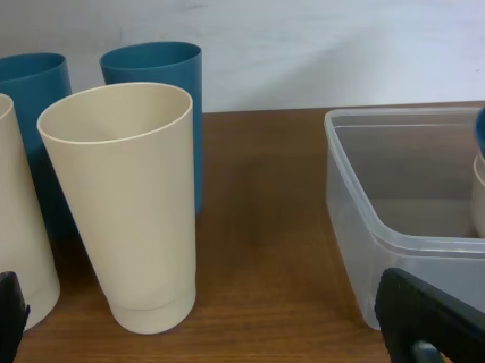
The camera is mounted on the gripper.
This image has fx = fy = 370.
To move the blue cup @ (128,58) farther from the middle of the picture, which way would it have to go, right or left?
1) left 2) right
1
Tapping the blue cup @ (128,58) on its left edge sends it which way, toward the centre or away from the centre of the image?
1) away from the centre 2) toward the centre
2
